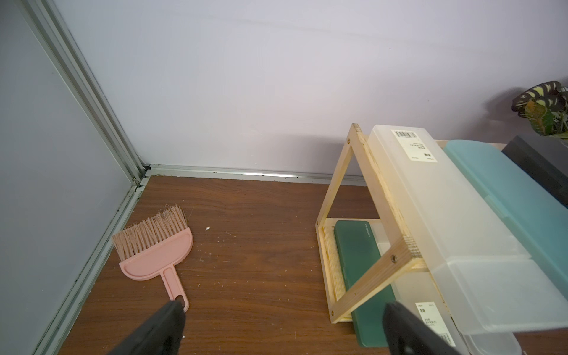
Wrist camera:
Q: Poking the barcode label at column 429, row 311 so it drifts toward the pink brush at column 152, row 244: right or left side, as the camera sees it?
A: right
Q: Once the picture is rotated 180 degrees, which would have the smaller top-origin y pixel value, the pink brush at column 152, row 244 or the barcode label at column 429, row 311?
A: the barcode label
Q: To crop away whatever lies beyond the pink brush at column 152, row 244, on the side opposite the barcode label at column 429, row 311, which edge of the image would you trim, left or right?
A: left
